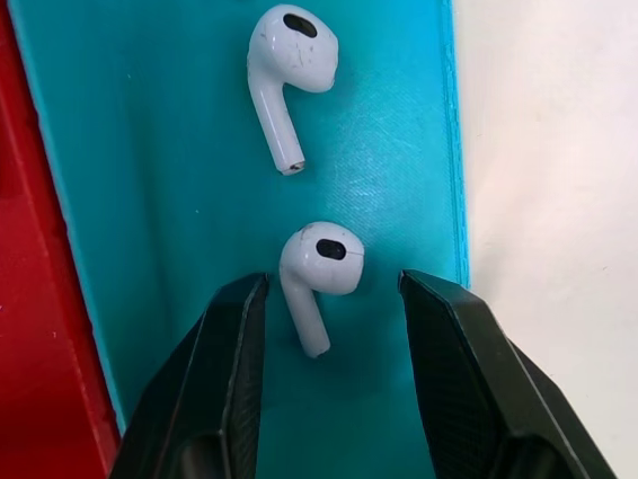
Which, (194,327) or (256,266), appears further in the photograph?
(256,266)

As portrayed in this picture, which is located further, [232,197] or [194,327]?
[232,197]

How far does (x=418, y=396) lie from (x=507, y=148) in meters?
0.062

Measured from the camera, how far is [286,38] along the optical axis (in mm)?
87

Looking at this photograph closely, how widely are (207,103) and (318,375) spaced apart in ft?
0.211

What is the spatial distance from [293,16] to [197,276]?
0.192ft

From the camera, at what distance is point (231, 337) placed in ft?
0.220

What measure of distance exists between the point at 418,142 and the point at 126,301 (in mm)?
71

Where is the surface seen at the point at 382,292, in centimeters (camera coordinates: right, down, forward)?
(1.5, 1.2, 10.4)

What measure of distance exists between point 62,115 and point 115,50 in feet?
0.094

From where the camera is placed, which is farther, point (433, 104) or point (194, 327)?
point (433, 104)

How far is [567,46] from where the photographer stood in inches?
4.13

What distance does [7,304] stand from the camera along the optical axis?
0.099 metres

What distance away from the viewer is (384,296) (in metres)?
0.103

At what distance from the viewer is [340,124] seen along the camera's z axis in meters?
0.100

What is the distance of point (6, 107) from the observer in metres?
0.073

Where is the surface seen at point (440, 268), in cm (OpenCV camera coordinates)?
(3.0, 0.7, 11.0)

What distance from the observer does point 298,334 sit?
100mm

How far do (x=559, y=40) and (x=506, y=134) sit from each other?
2.5 centimetres

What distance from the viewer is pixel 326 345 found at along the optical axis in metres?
0.097

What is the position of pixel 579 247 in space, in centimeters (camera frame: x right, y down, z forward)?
(6.7, 0.2, 11.5)
